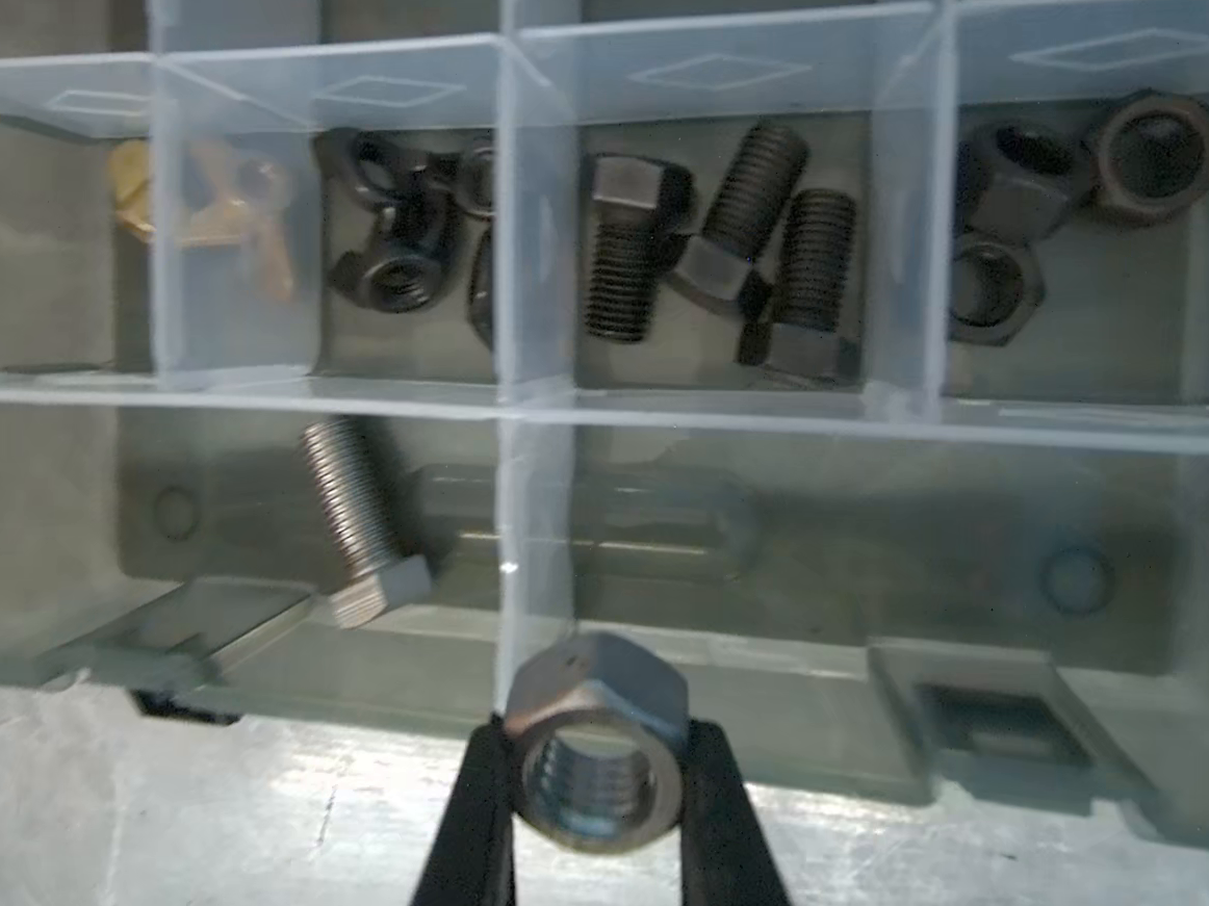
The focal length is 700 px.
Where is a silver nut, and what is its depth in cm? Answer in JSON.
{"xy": [598, 722], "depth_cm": 8.1}
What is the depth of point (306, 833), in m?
0.206
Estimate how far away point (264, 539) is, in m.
0.203
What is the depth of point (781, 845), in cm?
18.0
